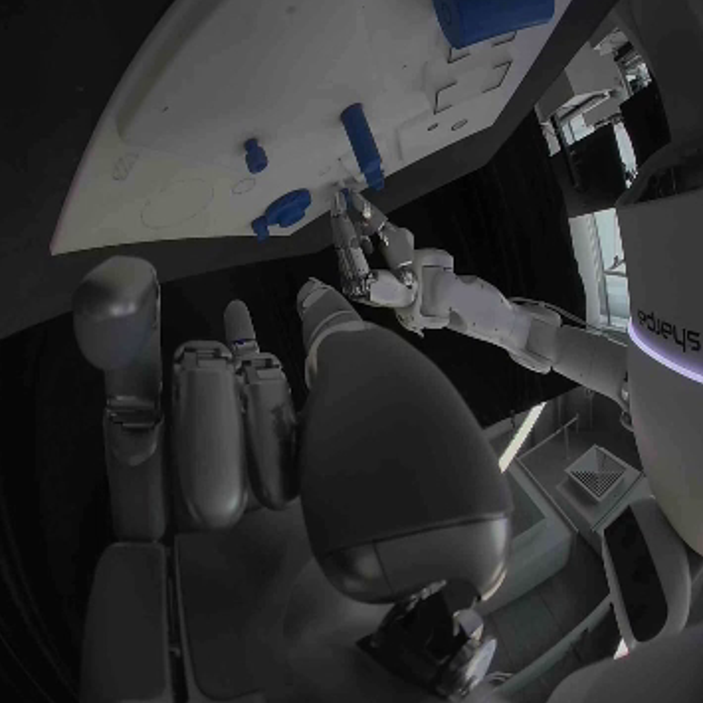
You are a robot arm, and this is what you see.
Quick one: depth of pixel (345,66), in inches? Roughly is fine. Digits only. 4
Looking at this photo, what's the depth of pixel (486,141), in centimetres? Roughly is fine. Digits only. 43
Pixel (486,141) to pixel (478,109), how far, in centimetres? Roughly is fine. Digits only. 23
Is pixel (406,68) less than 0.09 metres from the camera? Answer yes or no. No
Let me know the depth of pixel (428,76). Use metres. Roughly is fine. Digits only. 0.16
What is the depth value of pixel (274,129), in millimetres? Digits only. 135
